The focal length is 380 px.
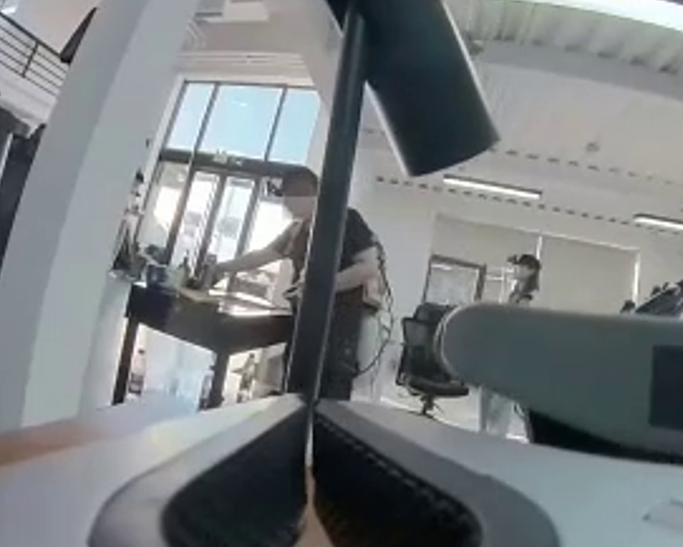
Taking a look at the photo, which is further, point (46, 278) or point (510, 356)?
point (46, 278)

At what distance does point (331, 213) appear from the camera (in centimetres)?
12.8

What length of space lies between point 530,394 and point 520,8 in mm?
2725

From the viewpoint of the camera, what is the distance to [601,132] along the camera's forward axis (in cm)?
314.0

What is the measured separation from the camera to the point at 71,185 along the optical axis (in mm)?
837

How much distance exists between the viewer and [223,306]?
1426 mm

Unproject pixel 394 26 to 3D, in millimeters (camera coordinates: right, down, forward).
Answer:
(21, -91, 123)

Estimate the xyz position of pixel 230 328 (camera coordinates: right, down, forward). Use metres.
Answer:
(-0.404, 0.210, 1.371)

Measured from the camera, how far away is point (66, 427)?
0.49 metres

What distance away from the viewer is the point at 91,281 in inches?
38.41

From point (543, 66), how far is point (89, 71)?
2643 millimetres

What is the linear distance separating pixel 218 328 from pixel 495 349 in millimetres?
1368

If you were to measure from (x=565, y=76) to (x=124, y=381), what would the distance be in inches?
122.51

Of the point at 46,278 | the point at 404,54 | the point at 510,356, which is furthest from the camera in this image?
the point at 46,278

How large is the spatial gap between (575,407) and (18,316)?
1.20 m

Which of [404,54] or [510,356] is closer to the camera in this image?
[510,356]

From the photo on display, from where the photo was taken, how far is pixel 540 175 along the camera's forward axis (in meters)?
4.03

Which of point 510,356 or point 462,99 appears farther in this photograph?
point 462,99

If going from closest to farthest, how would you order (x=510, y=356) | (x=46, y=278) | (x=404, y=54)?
(x=510, y=356)
(x=404, y=54)
(x=46, y=278)

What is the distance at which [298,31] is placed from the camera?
224.1 cm

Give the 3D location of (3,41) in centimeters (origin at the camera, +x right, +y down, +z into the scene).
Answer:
(-541.4, -357.1, 403.1)

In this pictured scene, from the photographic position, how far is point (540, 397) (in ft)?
0.27

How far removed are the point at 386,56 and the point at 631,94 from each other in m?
3.15
